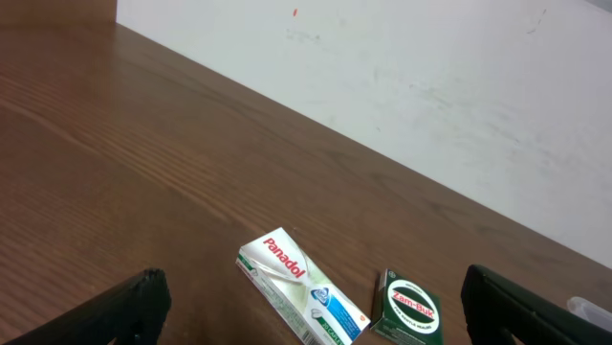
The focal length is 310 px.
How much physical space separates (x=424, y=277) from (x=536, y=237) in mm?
351

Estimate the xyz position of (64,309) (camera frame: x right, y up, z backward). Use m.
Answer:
(-0.168, -0.093, -0.212)

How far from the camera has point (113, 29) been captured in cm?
61.9

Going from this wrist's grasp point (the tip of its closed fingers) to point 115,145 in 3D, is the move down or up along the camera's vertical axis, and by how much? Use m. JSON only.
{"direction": "up", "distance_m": 0.066}

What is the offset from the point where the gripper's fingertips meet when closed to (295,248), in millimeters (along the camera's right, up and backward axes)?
(-11, -37, -198)

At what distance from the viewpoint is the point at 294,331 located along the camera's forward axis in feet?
0.83

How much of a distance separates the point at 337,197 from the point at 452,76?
0.945ft

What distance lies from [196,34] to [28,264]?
508mm

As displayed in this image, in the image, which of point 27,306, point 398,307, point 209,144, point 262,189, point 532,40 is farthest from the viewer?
point 532,40

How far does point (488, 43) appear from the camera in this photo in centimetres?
47.7

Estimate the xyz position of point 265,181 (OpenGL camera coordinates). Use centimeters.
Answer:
(-5.6, -1.1, -40.8)

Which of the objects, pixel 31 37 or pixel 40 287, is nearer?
pixel 40 287

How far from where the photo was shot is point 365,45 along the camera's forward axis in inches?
20.74

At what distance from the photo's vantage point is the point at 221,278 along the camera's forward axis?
0.27m

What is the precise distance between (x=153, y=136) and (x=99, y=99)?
10.2 centimetres

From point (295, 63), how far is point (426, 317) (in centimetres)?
46.2

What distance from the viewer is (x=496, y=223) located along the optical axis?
559mm

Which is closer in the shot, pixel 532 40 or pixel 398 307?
pixel 398 307

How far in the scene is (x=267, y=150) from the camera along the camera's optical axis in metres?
0.47

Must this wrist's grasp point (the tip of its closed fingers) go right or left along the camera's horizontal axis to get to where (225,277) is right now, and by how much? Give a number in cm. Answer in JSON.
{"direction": "left", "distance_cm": 7.3}

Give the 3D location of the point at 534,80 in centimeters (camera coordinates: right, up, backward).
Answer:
(35.4, 14.4, -48.1)

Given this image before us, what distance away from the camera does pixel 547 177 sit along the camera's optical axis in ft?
1.77

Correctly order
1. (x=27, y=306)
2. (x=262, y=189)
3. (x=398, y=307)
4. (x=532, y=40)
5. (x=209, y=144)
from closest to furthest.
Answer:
(x=27, y=306) < (x=398, y=307) < (x=262, y=189) < (x=209, y=144) < (x=532, y=40)

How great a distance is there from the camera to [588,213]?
549mm

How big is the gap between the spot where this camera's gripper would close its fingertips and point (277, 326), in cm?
18.8

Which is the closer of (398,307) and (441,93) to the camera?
(398,307)

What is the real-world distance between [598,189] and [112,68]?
2.741 ft
